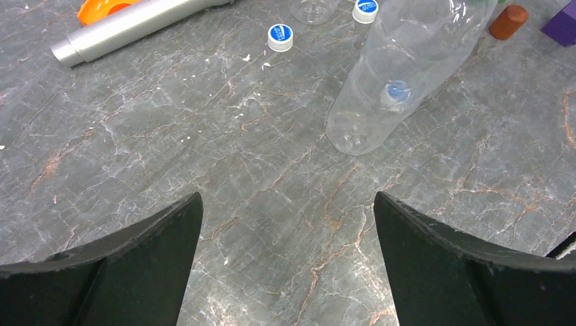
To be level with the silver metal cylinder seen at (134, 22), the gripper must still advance 24.7 cm.
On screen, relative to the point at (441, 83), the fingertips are lower.
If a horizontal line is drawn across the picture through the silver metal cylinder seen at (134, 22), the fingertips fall below it.
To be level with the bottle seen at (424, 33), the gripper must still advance 8.3 cm.
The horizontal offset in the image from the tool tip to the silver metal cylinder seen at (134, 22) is 17.1 cm to the left.
